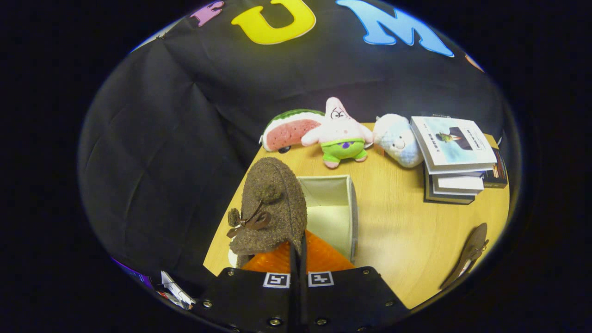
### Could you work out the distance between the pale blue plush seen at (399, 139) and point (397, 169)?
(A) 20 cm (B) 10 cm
B

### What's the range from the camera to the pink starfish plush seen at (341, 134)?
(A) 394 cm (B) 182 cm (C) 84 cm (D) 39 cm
D

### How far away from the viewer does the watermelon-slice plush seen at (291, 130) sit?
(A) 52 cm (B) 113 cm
A

